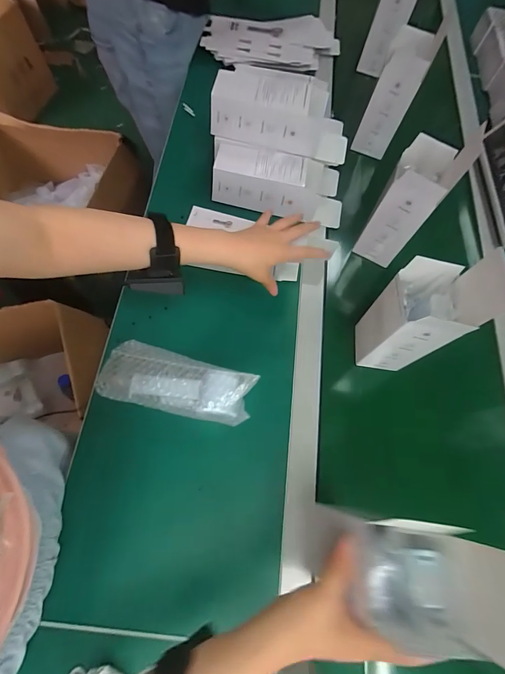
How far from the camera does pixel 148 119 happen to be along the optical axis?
0.860 meters

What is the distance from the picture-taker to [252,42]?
2.729ft

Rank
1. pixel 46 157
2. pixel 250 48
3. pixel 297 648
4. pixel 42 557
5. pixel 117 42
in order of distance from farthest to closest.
1. pixel 46 157
2. pixel 250 48
3. pixel 117 42
4. pixel 42 557
5. pixel 297 648

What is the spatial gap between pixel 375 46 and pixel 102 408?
0.986 m

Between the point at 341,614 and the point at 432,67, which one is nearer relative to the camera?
the point at 341,614

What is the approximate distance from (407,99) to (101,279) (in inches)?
37.96

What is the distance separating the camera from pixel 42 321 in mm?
1036

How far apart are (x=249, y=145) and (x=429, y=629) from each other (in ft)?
2.254

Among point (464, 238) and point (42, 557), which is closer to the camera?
point (42, 557)

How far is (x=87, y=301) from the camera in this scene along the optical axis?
1.276 m

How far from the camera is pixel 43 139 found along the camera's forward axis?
131.3 cm

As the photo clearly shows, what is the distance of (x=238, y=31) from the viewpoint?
2.768 feet

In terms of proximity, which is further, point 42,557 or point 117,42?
point 117,42

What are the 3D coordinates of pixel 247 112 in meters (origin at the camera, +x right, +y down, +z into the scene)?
(-0.008, -0.374, 0.575)

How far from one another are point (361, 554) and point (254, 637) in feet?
0.365

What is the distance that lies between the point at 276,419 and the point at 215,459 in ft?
0.362

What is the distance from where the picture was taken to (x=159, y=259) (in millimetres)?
397

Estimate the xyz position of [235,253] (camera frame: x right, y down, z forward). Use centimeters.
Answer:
(-2.2, -10.5, 43.2)

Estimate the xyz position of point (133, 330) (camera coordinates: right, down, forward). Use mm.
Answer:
(-192, -11, 556)

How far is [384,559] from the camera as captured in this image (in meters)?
0.288

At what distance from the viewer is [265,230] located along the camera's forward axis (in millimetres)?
478

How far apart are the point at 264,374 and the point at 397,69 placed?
1.979ft

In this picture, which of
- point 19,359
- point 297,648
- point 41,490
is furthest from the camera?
point 19,359
